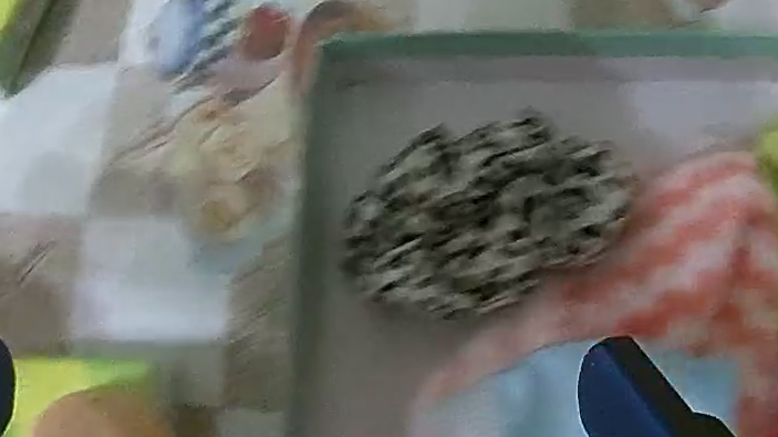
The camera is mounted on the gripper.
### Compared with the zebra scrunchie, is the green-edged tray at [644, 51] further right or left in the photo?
Right.

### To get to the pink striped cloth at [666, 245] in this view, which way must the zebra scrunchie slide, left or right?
Right.

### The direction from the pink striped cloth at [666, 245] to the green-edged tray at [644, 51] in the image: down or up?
Up.

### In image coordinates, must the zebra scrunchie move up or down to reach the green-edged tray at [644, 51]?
Up.

